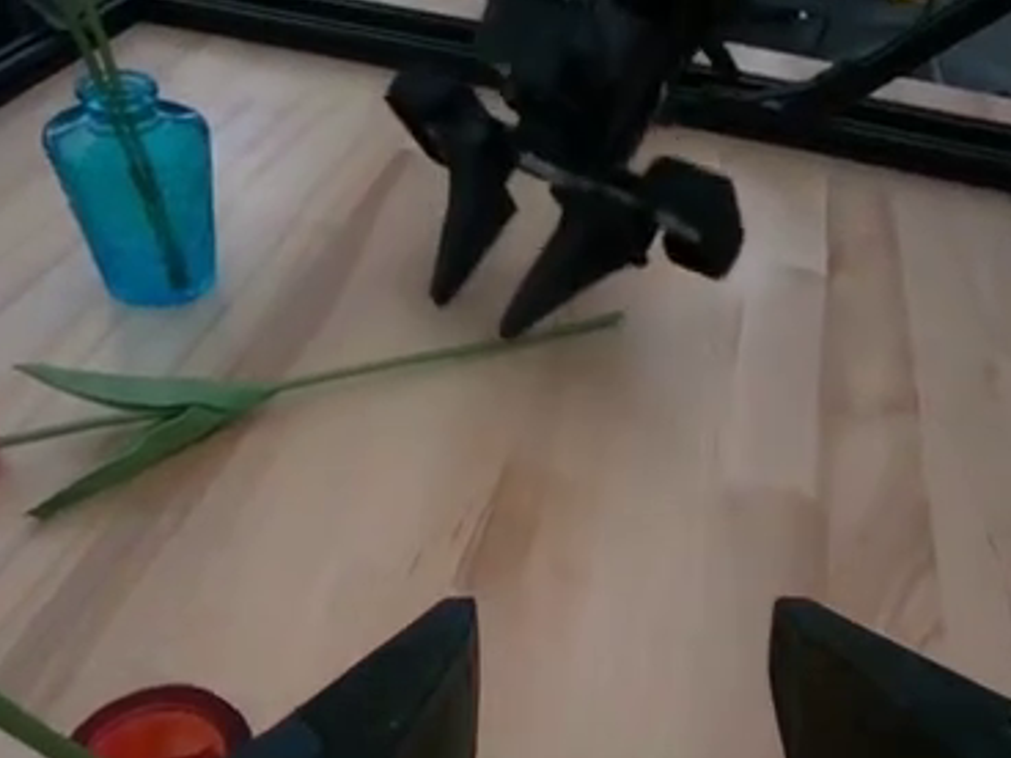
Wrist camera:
In a selfie-style mirrored version of this photo, is the green leaf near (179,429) on the right side?
Yes.

Rotate this image 180 degrees: would the green leaf then appear lower than the blue vase?
No.

Suppose the green leaf gets nudged to the right in the picture; would it end up more centred?
Yes.

Suppose the image is mirrored top-to-bottom; is the blue vase then positioned lower in it than the green leaf?
Yes.

